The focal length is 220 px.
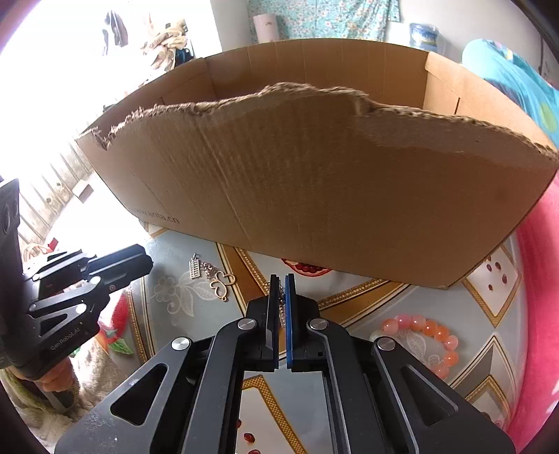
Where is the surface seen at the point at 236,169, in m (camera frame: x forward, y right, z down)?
(0.074, -0.018, -0.022)

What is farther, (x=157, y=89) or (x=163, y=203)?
(x=157, y=89)

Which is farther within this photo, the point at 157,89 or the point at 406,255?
the point at 157,89

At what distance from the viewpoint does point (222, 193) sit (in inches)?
3.56

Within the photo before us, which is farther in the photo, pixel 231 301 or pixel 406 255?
pixel 231 301

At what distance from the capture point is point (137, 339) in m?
0.11

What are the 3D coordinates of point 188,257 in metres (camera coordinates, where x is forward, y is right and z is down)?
(0.143, -0.070, 0.020)

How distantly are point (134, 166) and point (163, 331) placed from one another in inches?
4.00

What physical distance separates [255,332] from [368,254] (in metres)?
0.06

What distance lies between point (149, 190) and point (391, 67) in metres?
0.25

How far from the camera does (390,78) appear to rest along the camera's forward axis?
17.3 cm

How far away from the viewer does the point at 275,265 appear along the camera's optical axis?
0.431 feet

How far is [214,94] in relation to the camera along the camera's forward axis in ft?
0.79

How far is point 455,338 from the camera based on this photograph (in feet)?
0.27

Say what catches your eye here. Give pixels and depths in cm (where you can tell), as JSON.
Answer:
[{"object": "tablecloth", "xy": [402, 304], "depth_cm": 10.5}, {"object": "box", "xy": [332, 196], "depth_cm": 7.1}, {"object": "silver charm", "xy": [282, 297]}]

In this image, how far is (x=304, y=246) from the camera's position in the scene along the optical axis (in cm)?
10.9

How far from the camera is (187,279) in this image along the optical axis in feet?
0.43

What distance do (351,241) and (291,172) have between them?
0.140 ft
